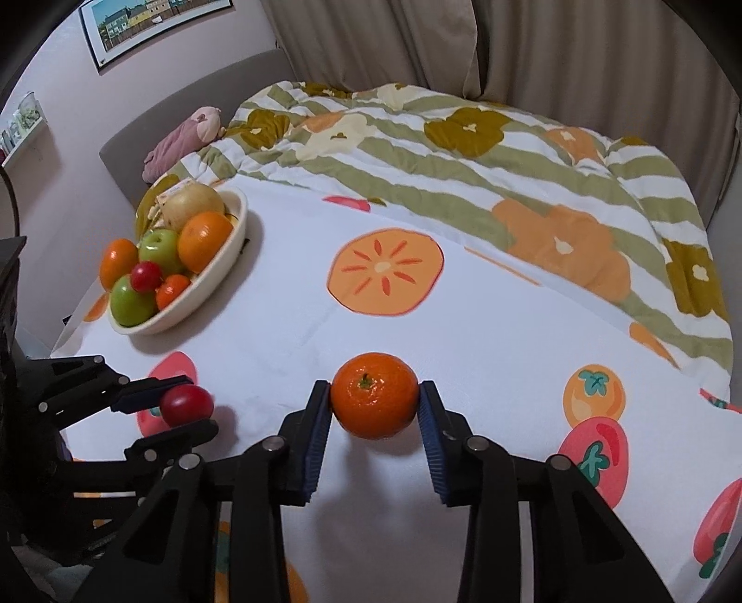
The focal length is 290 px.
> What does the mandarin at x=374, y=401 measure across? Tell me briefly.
The mandarin at x=374, y=401 measures 3.4 cm across.
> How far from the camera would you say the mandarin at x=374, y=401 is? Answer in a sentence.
The distance from the camera to the mandarin at x=374, y=401 is 10.0 cm.
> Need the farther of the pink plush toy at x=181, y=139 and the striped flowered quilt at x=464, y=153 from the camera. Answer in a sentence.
Of the two, the pink plush toy at x=181, y=139 and the striped flowered quilt at x=464, y=153, the farther is the pink plush toy.
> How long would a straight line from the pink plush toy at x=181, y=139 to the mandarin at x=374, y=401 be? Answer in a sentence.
Measured point to point, the pink plush toy at x=181, y=139 and the mandarin at x=374, y=401 are 120.1 cm apart.
